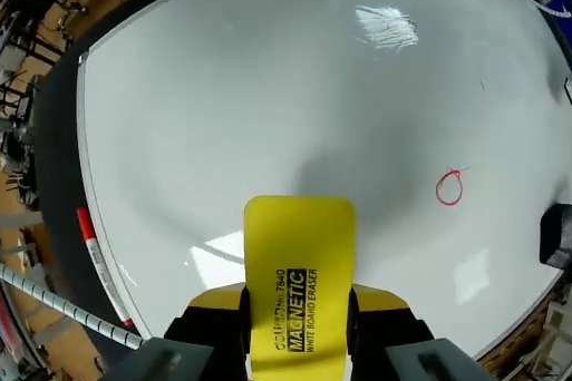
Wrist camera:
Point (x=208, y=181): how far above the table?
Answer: About 0.0 centimetres
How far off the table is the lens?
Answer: About 18.3 centimetres
